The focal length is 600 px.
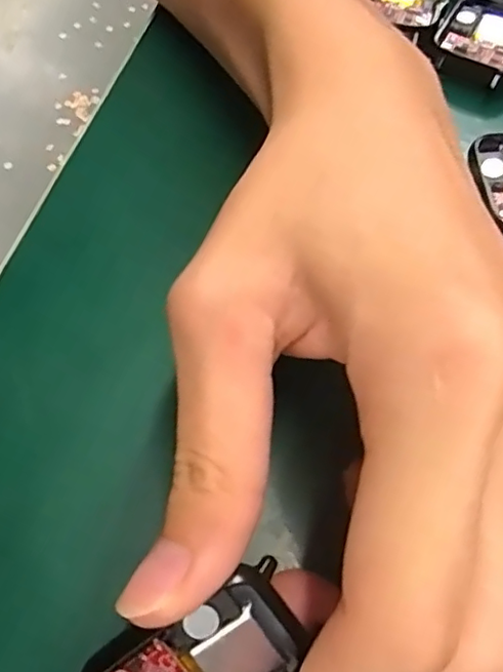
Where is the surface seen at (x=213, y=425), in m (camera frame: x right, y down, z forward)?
(-0.008, 0.018, 0.119)

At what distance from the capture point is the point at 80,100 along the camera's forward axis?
4.353 feet

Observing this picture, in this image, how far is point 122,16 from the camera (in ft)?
4.864

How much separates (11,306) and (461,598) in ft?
0.496

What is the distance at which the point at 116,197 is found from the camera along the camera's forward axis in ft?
0.672

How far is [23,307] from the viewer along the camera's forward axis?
18.7 centimetres

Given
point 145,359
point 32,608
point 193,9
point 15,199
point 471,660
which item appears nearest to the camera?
point 471,660

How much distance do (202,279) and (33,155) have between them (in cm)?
123.9

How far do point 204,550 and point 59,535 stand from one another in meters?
0.058

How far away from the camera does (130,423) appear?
161mm

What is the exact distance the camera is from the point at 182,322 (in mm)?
125

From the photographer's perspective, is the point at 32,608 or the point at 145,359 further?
the point at 145,359

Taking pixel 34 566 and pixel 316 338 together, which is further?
pixel 34 566

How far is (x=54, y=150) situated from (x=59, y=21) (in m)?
0.489

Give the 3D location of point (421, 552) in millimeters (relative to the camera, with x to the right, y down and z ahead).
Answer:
(27, 35, 95)

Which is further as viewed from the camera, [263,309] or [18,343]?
[18,343]

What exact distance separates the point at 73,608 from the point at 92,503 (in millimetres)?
25

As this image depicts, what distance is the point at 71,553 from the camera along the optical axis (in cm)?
15.0

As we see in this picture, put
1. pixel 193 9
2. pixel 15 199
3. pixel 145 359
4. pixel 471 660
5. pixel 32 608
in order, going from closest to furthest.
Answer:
1. pixel 471 660
2. pixel 32 608
3. pixel 145 359
4. pixel 193 9
5. pixel 15 199

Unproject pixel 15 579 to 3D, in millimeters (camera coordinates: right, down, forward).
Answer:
(-59, 61, 147)

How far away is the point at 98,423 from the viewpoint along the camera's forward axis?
163 millimetres

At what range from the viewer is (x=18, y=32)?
138.6cm

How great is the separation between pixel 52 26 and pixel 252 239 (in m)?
1.633
